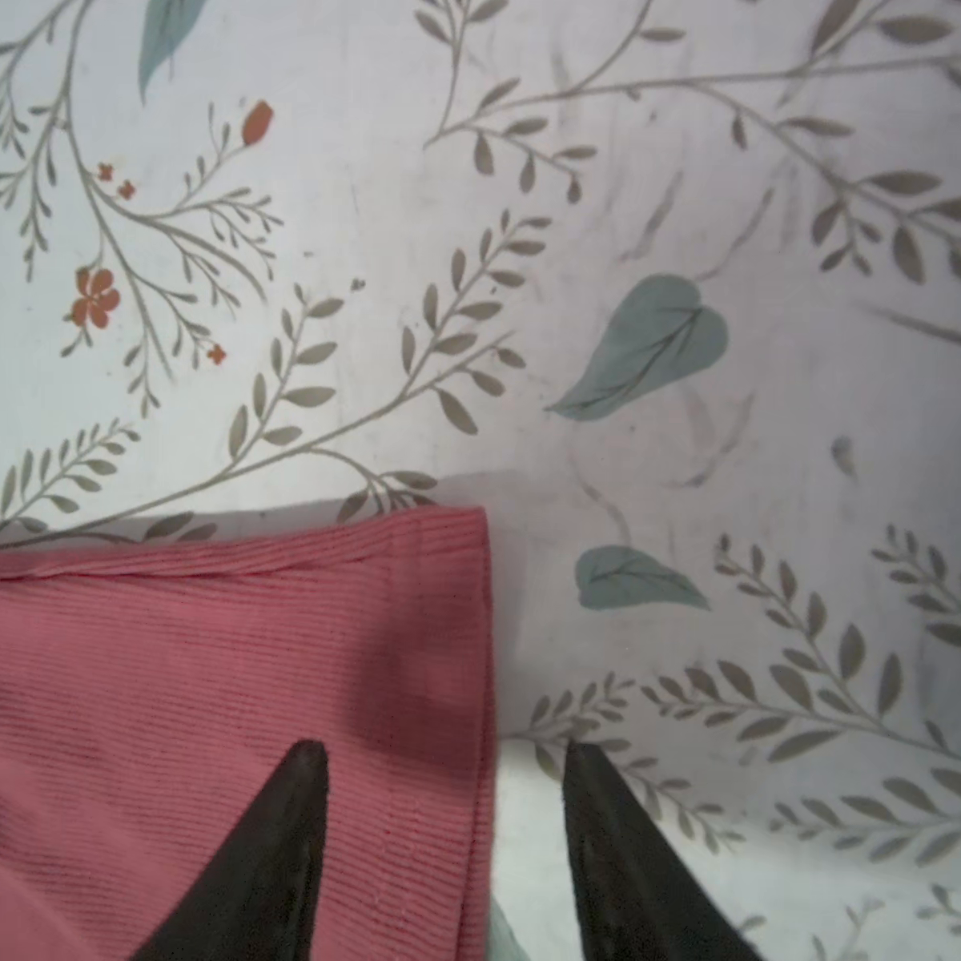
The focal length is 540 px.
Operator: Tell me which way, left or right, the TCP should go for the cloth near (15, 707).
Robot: Left.
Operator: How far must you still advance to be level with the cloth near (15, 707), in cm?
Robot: Approx. 2.6 centimeters.
